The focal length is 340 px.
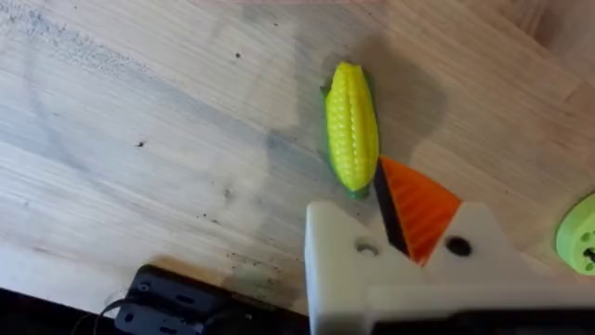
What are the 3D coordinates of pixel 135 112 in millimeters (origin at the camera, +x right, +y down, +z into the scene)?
(-108, -40, 229)

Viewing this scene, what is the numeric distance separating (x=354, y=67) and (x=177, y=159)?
5.45 inches

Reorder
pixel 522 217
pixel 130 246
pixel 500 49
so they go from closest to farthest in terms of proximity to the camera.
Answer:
pixel 500 49, pixel 130 246, pixel 522 217

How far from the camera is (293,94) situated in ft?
0.77

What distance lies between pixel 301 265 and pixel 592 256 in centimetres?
25.4

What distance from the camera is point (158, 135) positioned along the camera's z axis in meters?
0.24

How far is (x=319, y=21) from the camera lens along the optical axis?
0.22 metres

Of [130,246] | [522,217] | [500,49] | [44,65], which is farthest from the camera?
[522,217]

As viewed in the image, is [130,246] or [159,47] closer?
[159,47]

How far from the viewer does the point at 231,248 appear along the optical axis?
271 mm

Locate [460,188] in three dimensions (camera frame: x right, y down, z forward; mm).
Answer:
(134, 14, 274)

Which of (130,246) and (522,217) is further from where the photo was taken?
(522,217)

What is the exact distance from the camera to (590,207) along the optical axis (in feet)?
0.94

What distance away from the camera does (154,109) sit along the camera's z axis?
23.0 centimetres

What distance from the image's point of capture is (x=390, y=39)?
23.0 centimetres

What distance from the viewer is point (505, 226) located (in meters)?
0.29

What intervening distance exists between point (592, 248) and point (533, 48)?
185 millimetres

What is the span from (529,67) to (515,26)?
0.106ft

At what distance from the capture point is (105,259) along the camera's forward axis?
0.26 metres

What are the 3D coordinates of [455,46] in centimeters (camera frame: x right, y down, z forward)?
(11.2, -8.6, 23.6)

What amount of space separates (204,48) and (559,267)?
1.176 ft

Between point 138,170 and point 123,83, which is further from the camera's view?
point 138,170

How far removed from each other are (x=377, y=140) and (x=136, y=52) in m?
0.17
